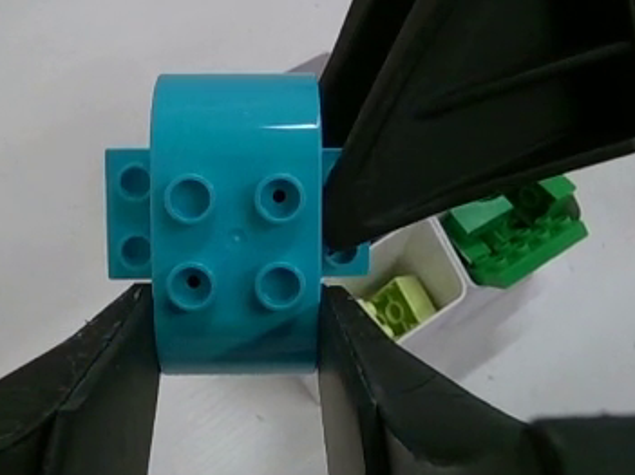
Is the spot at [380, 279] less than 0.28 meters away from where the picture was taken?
No
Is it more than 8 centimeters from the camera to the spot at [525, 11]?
Yes
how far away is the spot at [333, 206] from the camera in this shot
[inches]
Approximately 6.4 inches
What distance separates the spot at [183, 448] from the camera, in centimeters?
Approximately 41.4 centimeters
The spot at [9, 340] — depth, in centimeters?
Approximately 42.9 centimeters
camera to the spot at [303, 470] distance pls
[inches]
Approximately 16.4 inches
